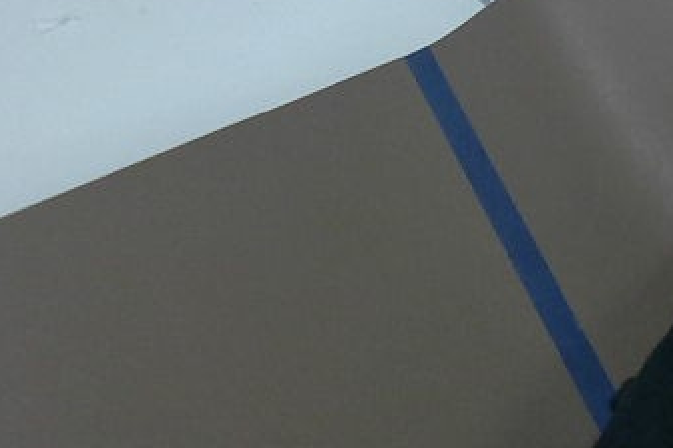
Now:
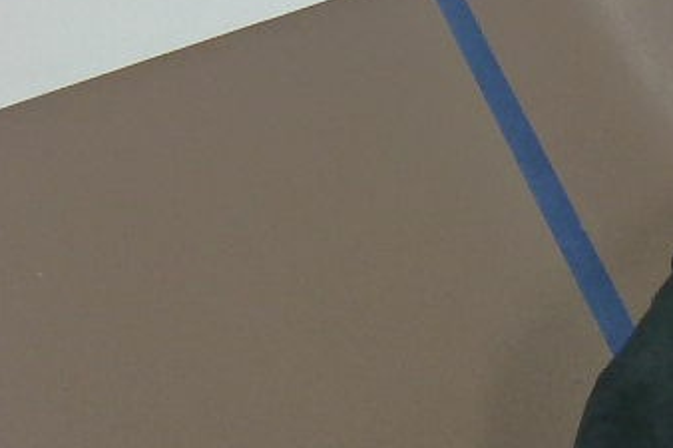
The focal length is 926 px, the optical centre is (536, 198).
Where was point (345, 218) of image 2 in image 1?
[335, 328]
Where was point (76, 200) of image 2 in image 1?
[62, 321]
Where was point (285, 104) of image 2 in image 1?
[270, 208]
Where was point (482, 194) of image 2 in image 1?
[475, 295]
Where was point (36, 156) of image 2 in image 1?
[21, 276]
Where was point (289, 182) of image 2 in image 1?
[277, 291]
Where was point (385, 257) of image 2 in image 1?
[377, 369]
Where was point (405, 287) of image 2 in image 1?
[398, 401]
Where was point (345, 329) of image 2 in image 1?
out of view
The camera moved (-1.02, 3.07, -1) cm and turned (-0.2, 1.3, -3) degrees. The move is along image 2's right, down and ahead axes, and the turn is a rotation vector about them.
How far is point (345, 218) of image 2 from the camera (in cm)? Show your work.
Match in image 1: (335, 328)
Lens distortion: small
Without the rotation = (335, 328) rotated by (0.2, -1.3, 3) degrees = (307, 314)
Parallax in y = 314 - 218 = 96 px
Pixels from centre = 314 - 198 = 116 px
Depth = (focal length * move down - pixels from centre * move ahead) / parallax = (926 * 3.07 - 116 * (-1)) / 96 = (2842.82 - (-116)) / 96 = 2958.82 / 96 = 30.8 cm
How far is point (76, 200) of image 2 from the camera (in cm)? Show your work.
Match in image 1: (62, 321)
Lens distortion: small
Without the rotation = (62, 321) rotated by (0.2, -1.3, 3) degrees = (30, 293)
Parallax in y = 293 - 200 = 93 px
Pixels from centre = 293 - 198 = 95 px
Depth = (focal length * move down - pixels from centre * move ahead) / parallax = (926 * 3.07 - 95 * (-1)) / 93 = (2842.82 - (-95)) / 93 = 2937.82 / 93 = 31.6 cm
